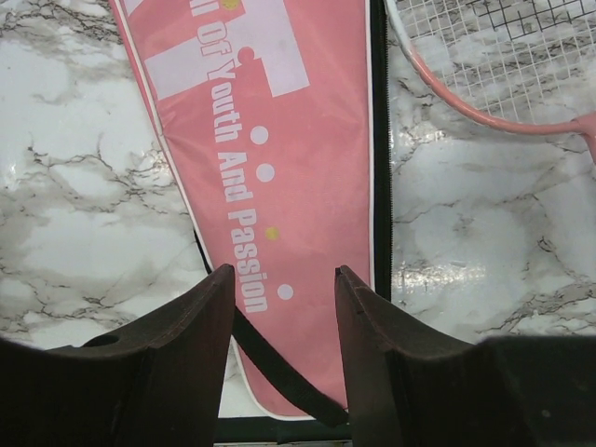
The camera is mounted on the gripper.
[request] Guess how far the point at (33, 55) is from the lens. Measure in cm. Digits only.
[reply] 26.3
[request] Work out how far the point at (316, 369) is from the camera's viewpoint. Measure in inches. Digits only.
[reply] 9.5
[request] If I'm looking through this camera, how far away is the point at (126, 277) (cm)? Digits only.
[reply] 27.8
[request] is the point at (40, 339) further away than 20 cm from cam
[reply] Yes
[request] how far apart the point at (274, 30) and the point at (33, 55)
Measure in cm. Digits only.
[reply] 18.2
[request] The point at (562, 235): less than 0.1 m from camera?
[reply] No
